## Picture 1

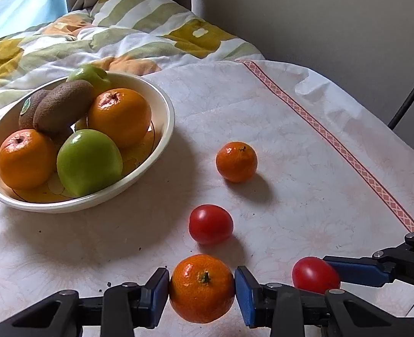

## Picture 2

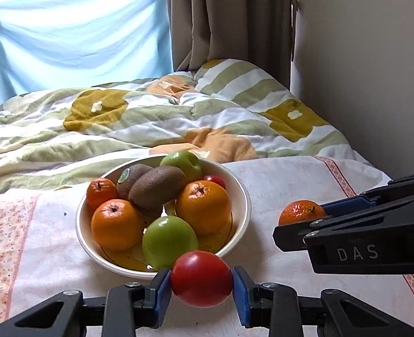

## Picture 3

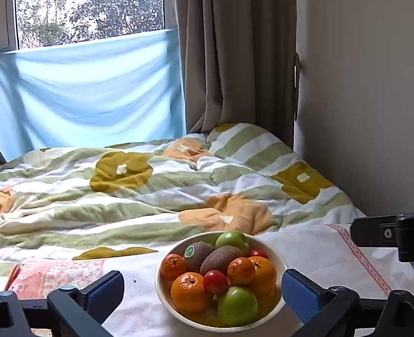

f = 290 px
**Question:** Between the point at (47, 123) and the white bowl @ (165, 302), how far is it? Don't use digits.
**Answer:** One thousand four hundred fifty-nine millimetres

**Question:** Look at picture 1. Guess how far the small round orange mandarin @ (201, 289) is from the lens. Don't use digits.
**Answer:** One hundred twenty-seven millimetres

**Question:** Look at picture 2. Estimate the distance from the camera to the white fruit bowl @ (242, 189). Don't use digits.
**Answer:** Three hundred twenty-eight millimetres

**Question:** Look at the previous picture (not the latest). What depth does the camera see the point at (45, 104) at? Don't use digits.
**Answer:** One thousand thirty-six millimetres

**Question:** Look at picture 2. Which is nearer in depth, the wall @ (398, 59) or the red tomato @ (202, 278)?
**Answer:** The red tomato

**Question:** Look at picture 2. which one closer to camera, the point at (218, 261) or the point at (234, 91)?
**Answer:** The point at (218, 261)

